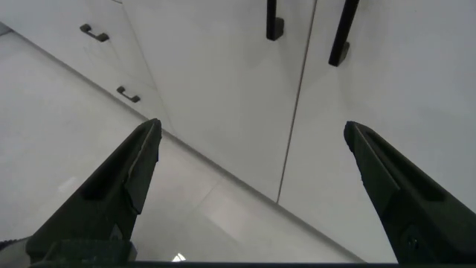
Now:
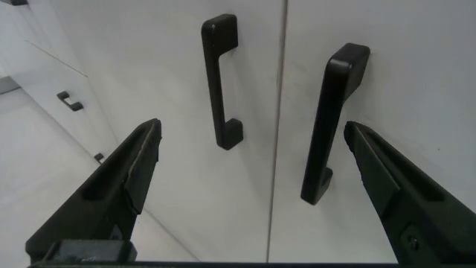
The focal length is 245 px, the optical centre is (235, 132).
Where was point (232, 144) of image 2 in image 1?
[277, 35]
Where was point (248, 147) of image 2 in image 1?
[286, 41]
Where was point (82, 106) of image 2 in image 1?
[107, 37]
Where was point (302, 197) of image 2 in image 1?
[329, 62]
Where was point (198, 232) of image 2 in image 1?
[227, 135]
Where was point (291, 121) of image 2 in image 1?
[323, 10]
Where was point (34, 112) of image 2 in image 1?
[34, 57]
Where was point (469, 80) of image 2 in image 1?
out of view
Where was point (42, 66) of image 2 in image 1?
[54, 0]
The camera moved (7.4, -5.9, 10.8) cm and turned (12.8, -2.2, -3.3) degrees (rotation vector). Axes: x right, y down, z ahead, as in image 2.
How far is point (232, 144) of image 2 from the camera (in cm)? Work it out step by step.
In image 1: (277, 35)
Lens distortion: small
With the camera's turn undone = (277, 35) rotated by (-12.8, 2.2, 3.3) degrees = (288, 96)
Disparity in x = 288 - 232 = 56 px
Pixels from centre = 288 - 235 = 53 px
Depth = (focal length × move right - pixels from centre × move ahead) / disparity = (245 × 7.4 - 53 × 10.8) / 56 = (1813 - 572.4) / 56 = 1240.6 / 56 = 22.2 cm
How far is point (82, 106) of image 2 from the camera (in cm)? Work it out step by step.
In image 1: (107, 37)
Lens distortion: small
With the camera's turn undone = (107, 37) rotated by (-12.8, 2.2, 3.3) degrees = (130, 91)
Disparity in x = 130 - 82 = 48 px
Pixels from centre = 130 - 235 = -105 px
Depth = (focal length × move right - pixels from centre × move ahead) / disparity = (245 × 7.4 - (-105) × 10.8) / 48 = (1813 - (-1134)) / 48 = 2947 / 48 = 61.4 cm
